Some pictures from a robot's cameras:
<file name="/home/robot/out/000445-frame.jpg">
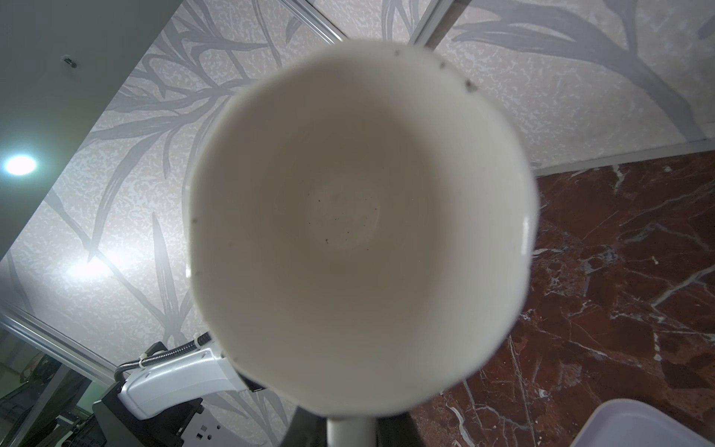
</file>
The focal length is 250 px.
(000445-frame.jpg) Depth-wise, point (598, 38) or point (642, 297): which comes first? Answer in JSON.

{"value": "point (642, 297)"}

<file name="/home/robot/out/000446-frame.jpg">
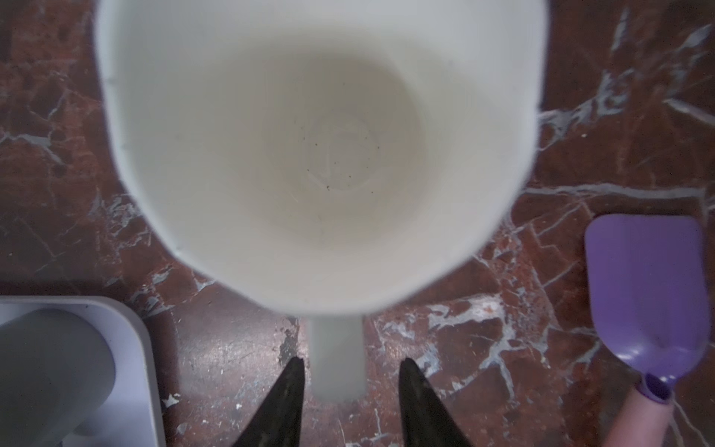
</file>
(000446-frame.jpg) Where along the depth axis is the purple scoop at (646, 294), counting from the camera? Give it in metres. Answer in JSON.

{"value_m": 0.145}

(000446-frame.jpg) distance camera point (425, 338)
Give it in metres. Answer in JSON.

{"value_m": 0.174}

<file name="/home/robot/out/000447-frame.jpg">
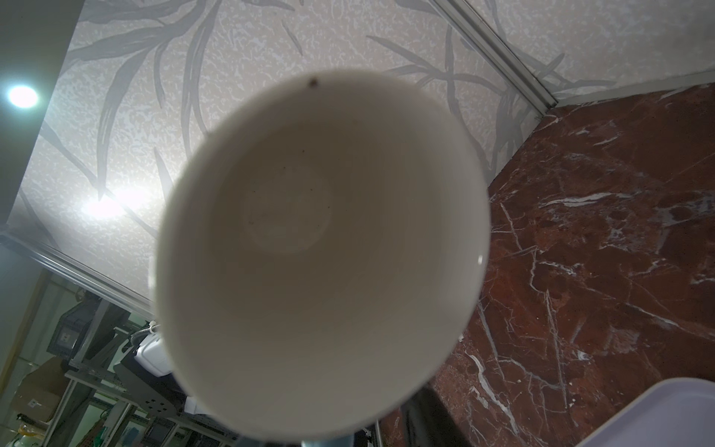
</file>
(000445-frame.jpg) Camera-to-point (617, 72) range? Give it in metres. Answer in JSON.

{"value_m": 0.355}

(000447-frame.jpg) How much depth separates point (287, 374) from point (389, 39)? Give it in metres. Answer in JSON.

{"value_m": 0.505}

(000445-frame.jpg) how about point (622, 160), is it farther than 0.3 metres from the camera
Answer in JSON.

{"value": true}

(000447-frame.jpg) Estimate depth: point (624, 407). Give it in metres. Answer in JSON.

{"value_m": 0.244}

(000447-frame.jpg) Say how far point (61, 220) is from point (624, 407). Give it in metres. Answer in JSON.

{"value_m": 1.094}

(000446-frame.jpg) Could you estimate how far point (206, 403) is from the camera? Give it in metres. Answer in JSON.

{"value_m": 0.188}

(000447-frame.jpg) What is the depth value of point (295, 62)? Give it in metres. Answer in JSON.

{"value_m": 0.580}

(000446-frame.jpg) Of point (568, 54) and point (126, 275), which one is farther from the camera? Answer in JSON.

{"value": "point (126, 275)"}

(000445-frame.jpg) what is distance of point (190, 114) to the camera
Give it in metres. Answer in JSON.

{"value_m": 0.657}

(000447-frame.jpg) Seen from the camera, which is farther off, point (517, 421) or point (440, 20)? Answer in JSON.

{"value": "point (440, 20)"}

